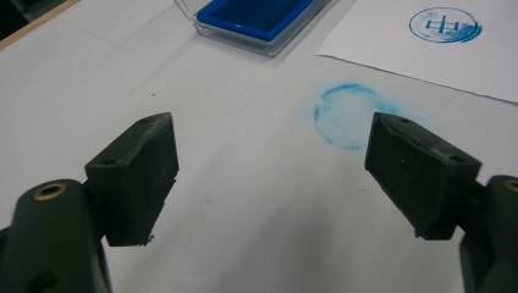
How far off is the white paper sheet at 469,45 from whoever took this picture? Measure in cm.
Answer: roughly 16.4 centimetres
